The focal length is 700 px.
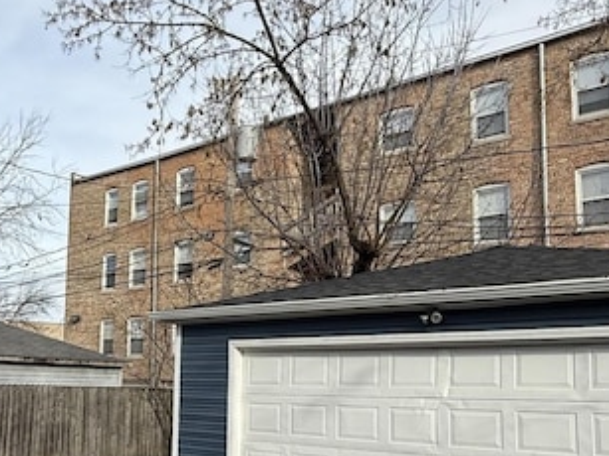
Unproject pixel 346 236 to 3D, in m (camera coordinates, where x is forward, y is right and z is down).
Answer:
(12.87, 0.71, 0.19)

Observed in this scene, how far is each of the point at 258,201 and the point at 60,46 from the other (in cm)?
449

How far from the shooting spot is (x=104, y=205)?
25.6m

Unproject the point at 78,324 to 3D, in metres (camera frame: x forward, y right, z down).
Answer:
(25.08, -8.42, 3.55)

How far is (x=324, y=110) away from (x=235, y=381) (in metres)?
6.81

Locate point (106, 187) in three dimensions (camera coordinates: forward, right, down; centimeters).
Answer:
(2568, -738, -150)

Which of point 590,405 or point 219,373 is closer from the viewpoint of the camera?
point 590,405

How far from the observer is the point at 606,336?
5.60 meters

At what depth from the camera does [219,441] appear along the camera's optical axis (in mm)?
7454

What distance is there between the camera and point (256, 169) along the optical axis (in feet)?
45.7

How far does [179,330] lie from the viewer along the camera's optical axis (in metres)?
8.19

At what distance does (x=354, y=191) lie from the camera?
1286 centimetres

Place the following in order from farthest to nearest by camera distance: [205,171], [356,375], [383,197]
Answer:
[205,171]
[383,197]
[356,375]

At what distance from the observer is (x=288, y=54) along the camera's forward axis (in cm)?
1283

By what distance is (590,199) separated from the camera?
16.9 m

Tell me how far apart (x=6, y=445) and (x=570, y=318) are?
10971 millimetres

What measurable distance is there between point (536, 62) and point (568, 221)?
3.79 m

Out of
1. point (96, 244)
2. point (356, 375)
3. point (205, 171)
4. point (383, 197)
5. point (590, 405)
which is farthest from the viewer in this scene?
point (96, 244)

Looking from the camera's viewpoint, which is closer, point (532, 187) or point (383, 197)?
point (383, 197)

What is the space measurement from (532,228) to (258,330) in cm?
1088

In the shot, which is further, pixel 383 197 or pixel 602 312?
pixel 383 197

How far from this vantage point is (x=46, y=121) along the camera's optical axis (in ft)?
78.5

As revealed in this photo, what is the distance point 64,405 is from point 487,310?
34.2 feet
